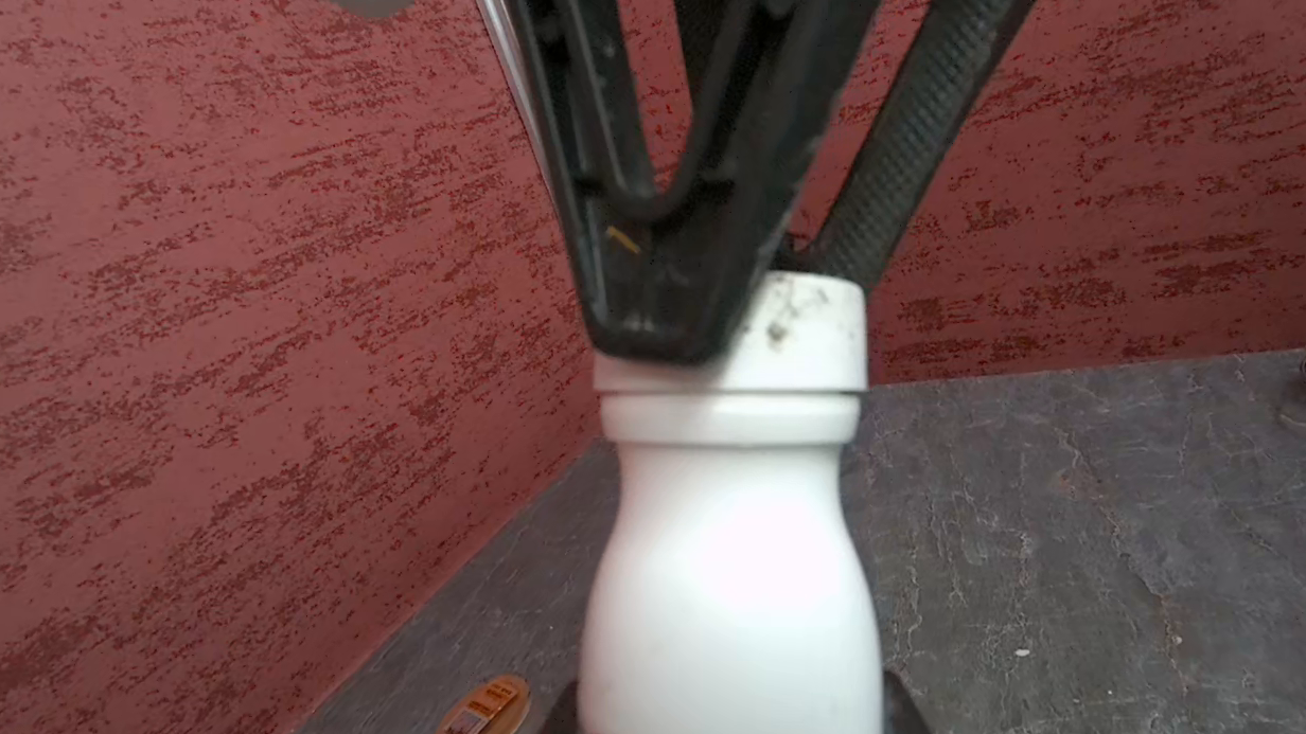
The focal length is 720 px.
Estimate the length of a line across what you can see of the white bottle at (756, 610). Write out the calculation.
Physical size ≈ 3.0 cm
Opposite edges: (588, 610), (872, 610)
Apparent size = 872 − 588 = 284 px
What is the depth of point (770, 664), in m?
0.07
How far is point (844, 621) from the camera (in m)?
0.07
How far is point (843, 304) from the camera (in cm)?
7.6
